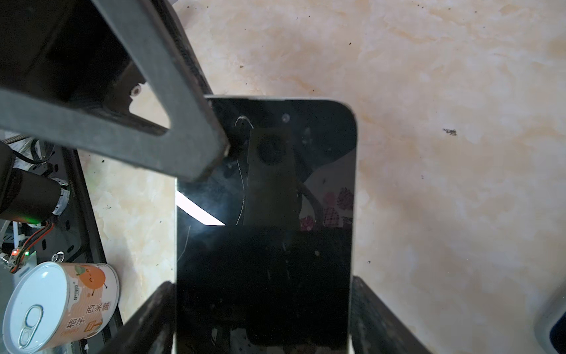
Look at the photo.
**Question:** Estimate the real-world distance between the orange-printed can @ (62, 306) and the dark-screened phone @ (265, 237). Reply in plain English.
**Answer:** The orange-printed can @ (62, 306) and the dark-screened phone @ (265, 237) are 243 millimetres apart.

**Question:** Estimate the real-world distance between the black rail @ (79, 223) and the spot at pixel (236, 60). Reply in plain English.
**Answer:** The black rail @ (79, 223) and the spot at pixel (236, 60) are 321 millimetres apart.

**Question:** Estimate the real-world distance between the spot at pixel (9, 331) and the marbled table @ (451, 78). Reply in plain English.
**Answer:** The spot at pixel (9, 331) and the marbled table @ (451, 78) are 529 millimetres apart.

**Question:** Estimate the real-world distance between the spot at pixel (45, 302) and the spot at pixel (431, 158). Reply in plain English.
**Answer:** The spot at pixel (45, 302) and the spot at pixel (431, 158) are 410 millimetres apart.

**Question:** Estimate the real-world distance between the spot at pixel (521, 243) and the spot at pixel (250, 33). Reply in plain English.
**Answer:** The spot at pixel (521, 243) and the spot at pixel (250, 33) are 410 millimetres apart.

